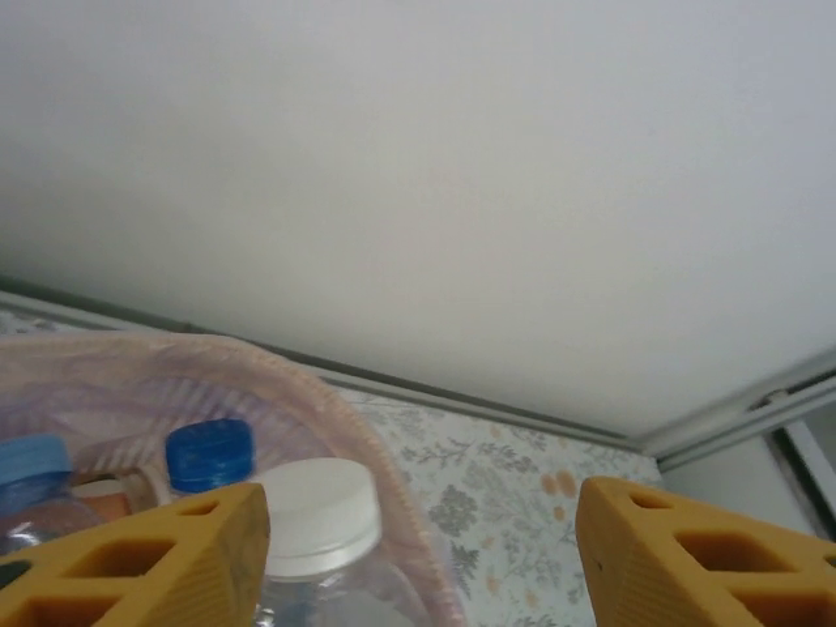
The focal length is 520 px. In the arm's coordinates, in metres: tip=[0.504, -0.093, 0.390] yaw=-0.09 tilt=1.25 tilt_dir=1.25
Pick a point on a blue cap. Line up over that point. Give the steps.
Blue cap: at (209, 456)
Going straight down, the gripper lands at: (290, 579)
Gap right in the image ≈ -0.019 m
Gap up in the image ≈ 0.050 m
Image right, in the arm's axes = (cos(yaw), sin(yaw)) = (cos(-0.09), sin(-0.09)) = (0.996, -0.090)
Image up, in the arm's axes = (-sin(yaw), cos(yaw)) = (0.090, 0.996)
Move = gap right × image right + gap up × image up = -0.019 × (0.996, -0.090) + 0.050 × (0.090, 0.996) = (-0.014, 0.052) m
Target = tip + move = (0.504, -0.093) + (-0.014, 0.052) = (0.490, -0.041) m
Distance to move = √((-0.014)² + 0.052²) = 0.054 m
Lined up before moving (within 0.02 m)? 0.054 ≥ 0.02, so no
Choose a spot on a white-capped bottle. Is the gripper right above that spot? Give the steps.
White-capped bottle: at (315, 517)
Going straight down, the gripper lands at: (290, 579)
Gap right in the image ≈ 0.003 m
Gap up in the image ≈ 0.015 m
Image right, in the arm's axes = (cos(yaw), sin(yaw)) = (cos(-0.09), sin(-0.09)) = (0.996, -0.090)
Image up, in the arm's axes = (-sin(yaw), cos(yaw)) = (0.090, 0.996)
Move = gap right × image right + gap up × image up = 0.003 × (0.996, -0.090) + 0.015 × (0.090, 0.996) = (0.004, 0.015) m
Target = tip + move = (0.504, -0.093) + (0.004, 0.015) = (0.508, -0.078) m
Distance to move = √(0.004² + 0.015²) = 0.016 m
Lined up (within 0.02 m)? 0.016 < 0.02, so yes
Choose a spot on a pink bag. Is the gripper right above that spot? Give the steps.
Pink bag: at (302, 392)
Going straight down, the gripper lands at: (290, 579)
Gap right in the image ≈ 0.004 m
Gap up in the image ≈ 0.072 m
Image right, in the arm's axes = (cos(yaw), sin(yaw)) = (cos(-0.09), sin(-0.09)) = (0.996, -0.090)
Image up, in the arm's axes = (-sin(yaw), cos(yaw)) = (0.090, 0.996)
Move = gap right × image right + gap up × image up = 0.004 × (0.996, -0.090) + 0.072 × (0.090, 0.996) = (0.010, 0.071) m
Target = tip + move = (0.504, -0.093) + (0.010, 0.071) = (0.514, -0.022) m
Distance to move = √(0.010² + 0.071²) = 0.072 m
Lined up (within 0.02 m)? 0.072 ≥ 0.02, so no
